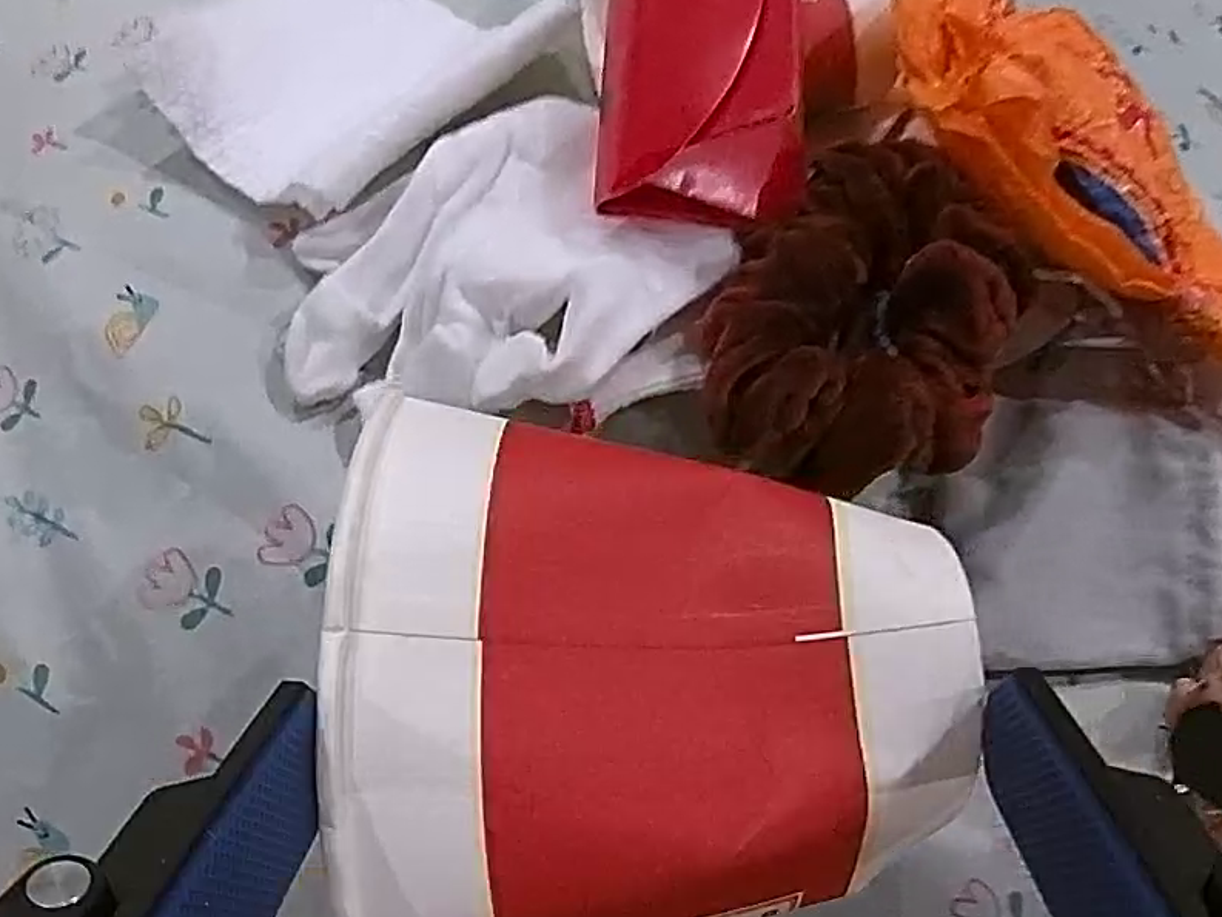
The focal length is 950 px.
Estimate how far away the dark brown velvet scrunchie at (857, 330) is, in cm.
20.1
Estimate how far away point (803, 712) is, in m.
0.113
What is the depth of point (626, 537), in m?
0.122
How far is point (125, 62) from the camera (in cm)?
25.6
